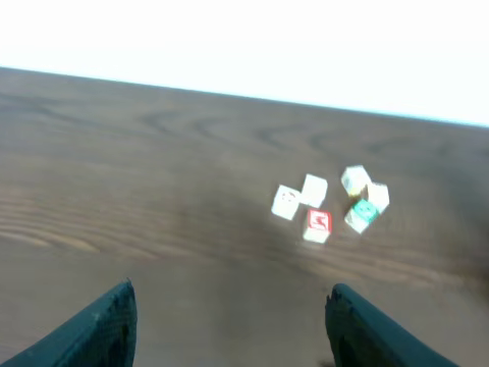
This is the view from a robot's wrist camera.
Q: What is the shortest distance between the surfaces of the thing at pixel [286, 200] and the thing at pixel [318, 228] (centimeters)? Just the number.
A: 1.5
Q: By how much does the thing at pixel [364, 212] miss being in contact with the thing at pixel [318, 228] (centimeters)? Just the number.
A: 3.5
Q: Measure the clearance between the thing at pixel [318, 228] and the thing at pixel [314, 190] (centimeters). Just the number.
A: 2.5
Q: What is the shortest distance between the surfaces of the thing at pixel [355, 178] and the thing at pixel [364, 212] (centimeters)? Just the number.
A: 2.7
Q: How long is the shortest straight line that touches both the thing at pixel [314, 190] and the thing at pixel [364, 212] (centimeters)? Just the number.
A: 3.8
